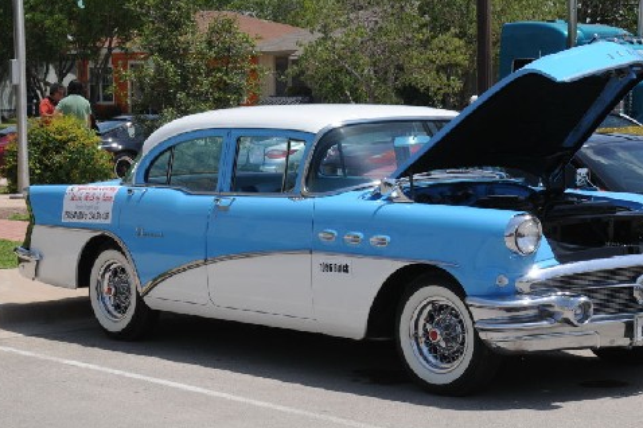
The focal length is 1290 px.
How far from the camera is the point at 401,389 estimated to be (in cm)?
805

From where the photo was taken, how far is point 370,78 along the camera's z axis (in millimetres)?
38300

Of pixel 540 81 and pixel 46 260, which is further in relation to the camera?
pixel 46 260

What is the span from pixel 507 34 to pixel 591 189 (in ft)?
55.3

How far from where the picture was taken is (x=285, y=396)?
26.1 ft

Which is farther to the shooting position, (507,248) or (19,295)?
(19,295)

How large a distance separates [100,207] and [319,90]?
29883mm

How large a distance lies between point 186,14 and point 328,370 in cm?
1688

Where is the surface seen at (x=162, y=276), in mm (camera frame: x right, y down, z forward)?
(-1148, 450, 9285)

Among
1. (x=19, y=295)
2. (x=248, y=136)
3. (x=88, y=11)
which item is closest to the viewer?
(x=248, y=136)

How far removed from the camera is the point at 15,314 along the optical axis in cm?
1075

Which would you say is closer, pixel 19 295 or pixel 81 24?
pixel 19 295

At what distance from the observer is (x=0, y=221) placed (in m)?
18.0

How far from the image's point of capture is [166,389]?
8175 mm

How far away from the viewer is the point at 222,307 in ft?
29.2

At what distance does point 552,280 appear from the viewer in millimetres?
7323

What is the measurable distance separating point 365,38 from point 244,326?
27.9 metres

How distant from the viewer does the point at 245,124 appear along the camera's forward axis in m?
9.06

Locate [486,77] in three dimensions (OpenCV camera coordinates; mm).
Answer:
(2470, -2046, 19200)

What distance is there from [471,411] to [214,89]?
58.1 feet

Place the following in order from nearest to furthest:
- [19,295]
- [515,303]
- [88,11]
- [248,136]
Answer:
[515,303] < [248,136] < [19,295] < [88,11]

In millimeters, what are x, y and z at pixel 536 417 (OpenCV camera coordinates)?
(1204, 1144, 7215)

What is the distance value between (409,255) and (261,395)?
1294mm
